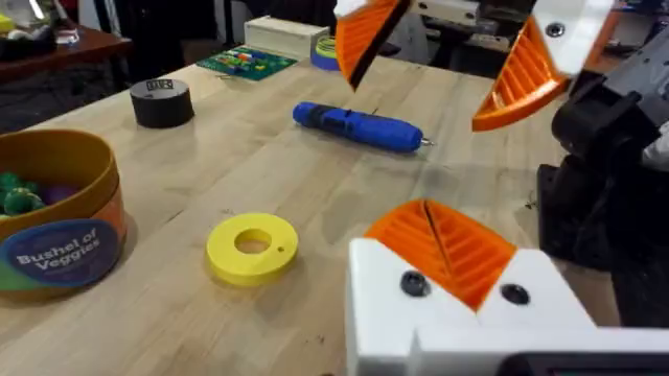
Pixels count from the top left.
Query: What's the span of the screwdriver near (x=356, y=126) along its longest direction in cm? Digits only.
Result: 20.6
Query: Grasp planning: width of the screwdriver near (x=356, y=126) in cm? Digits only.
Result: 4.5
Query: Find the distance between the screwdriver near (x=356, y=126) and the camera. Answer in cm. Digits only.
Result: 56.6
